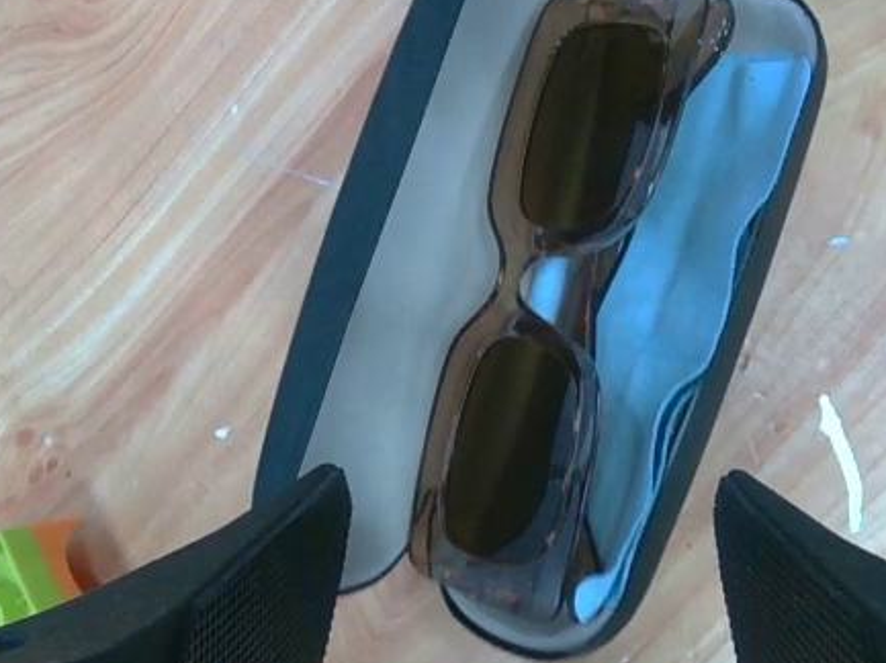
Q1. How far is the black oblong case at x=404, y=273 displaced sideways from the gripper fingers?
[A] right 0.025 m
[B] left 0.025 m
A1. B

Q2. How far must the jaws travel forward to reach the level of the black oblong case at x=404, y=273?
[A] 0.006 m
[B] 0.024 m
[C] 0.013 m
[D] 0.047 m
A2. D

